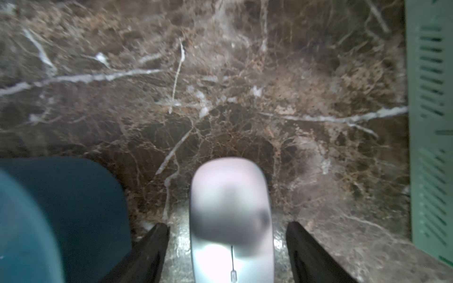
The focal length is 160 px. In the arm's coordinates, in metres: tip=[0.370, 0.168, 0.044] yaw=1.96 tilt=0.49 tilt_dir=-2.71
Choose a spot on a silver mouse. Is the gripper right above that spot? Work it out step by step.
Silver mouse: pixel (231, 220)
Going straight down, the gripper lands at: (226, 225)
Error right in the image ≈ 0.003 m
Error up in the image ≈ 0.003 m
Image right, in the arm's axes = (cos(yaw), sin(yaw)) = (cos(1.96), sin(1.96)) = (-0.379, 0.925)
Image up, in the arm's axes = (-sin(yaw), cos(yaw)) = (-0.925, -0.379)
Move = error right × image right + error up × image up = 0.003 × (-0.379, 0.925) + 0.003 × (-0.925, -0.379) = (-0.004, 0.002) m
New position = tip + move = (0.370, 0.168) + (-0.004, 0.002) = (0.366, 0.170) m
Length of the move = √((-0.004)² + 0.002²) = 0.004 m
Lined up (within 0.02 m)? 0.004 < 0.02, so yes
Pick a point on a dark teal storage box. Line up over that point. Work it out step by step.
Dark teal storage box: pixel (61, 208)
Going straight down, the gripper lands at: (226, 225)
Error right in the image ≈ -0.073 m
Error up in the image ≈ 0.022 m
Image right, in the arm's axes = (cos(yaw), sin(yaw)) = (cos(1.96), sin(1.96)) = (-0.379, 0.925)
Image up, in the arm's axes = (-sin(yaw), cos(yaw)) = (-0.925, -0.379)
Move = error right × image right + error up × image up = -0.073 × (-0.379, 0.925) + 0.022 × (-0.925, -0.379) = (0.007, -0.076) m
New position = tip + move = (0.370, 0.168) + (0.007, -0.076) = (0.377, 0.092) m
Length of the move = √(0.007² + (-0.076)²) = 0.076 m
Lined up already (within 0.02 m)? 0.076 ≥ 0.02, so no
